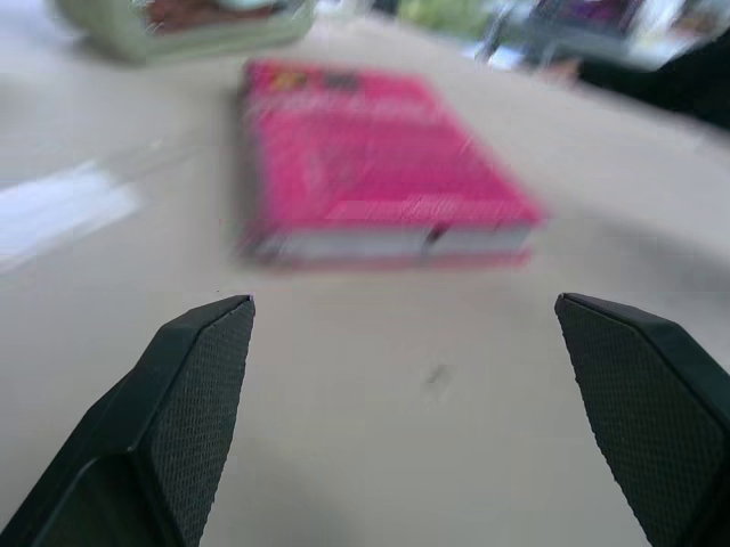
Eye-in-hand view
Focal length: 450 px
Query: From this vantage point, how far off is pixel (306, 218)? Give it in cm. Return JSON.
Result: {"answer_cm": 20.8}
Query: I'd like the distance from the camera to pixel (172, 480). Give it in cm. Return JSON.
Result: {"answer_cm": 6.1}
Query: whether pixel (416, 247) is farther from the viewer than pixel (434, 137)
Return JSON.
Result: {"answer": false}
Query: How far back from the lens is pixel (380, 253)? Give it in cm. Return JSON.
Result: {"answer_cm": 23.1}
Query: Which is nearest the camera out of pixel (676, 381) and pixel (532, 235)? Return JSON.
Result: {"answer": "pixel (676, 381)"}
